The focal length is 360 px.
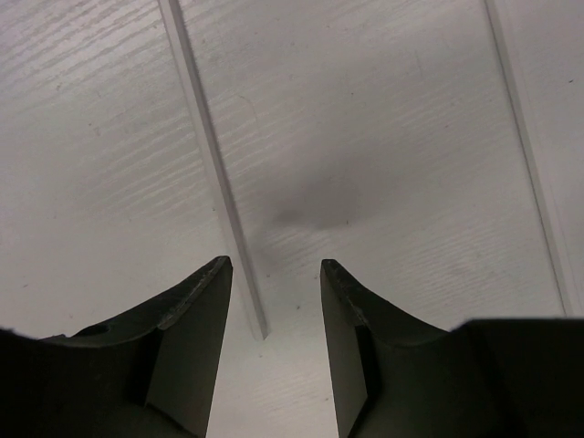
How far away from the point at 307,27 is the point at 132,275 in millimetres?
135

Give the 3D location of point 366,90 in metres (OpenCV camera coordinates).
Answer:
(0.031, -0.053, 0.141)

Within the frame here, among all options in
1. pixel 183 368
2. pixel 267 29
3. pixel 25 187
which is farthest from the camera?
pixel 25 187

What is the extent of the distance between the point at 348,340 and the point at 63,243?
0.144 meters

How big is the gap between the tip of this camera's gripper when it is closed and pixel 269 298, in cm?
3.9

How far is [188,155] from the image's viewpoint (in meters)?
0.149

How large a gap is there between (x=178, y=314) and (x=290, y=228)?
8.7 cm

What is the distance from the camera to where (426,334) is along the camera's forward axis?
0.232ft

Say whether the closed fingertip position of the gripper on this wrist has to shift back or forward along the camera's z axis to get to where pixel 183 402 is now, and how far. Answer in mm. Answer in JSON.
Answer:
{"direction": "back", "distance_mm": 62}

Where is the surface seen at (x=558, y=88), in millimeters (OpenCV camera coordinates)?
(109, -55, 142)

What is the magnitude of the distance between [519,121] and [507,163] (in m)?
0.018

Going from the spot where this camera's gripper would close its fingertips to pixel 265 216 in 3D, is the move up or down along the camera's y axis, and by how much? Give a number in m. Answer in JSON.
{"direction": "up", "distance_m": 0.021}

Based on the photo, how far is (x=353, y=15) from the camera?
129 millimetres

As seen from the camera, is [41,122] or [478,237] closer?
[41,122]

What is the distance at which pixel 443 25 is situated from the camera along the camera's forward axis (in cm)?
13.1

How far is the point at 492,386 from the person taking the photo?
1.31 inches

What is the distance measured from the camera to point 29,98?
0.137 meters

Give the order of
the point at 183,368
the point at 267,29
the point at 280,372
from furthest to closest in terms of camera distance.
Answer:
the point at 280,372, the point at 267,29, the point at 183,368

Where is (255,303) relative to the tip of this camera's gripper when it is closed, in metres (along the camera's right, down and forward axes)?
(-0.011, 0.023, 0.034)

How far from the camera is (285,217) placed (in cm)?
16.3

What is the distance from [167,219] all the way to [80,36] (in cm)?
7.7

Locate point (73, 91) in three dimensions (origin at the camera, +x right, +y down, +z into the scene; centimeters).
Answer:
(-8.4, -5.2, 13.7)

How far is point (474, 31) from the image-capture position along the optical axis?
13.2 cm

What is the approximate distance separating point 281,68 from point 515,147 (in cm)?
10.5

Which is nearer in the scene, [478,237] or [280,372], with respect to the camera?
[478,237]

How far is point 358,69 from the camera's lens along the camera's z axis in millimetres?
137
